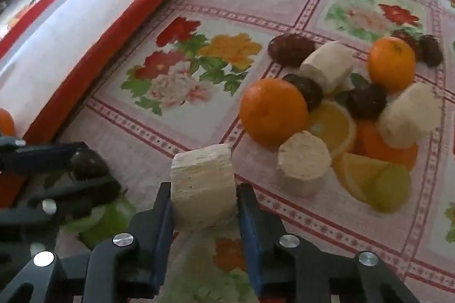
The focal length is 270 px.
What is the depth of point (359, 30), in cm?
17.4
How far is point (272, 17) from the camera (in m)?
0.199
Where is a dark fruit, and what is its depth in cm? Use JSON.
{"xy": [311, 92], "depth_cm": 14.1}
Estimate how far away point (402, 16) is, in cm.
17.4
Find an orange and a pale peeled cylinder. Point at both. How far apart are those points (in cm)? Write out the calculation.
Orange: pixel (273, 112), depth ≈ 12.3 cm
Pale peeled cylinder: pixel (204, 185), depth ≈ 10.5 cm
Offset across the image ≈ 4.5 cm
Depth offset = 12.3 - 10.5 = 1.8 cm
Straight-line distance = √(offset across the image² + depth offset²) = √(4.5² + 1.8²) = 4.8 cm
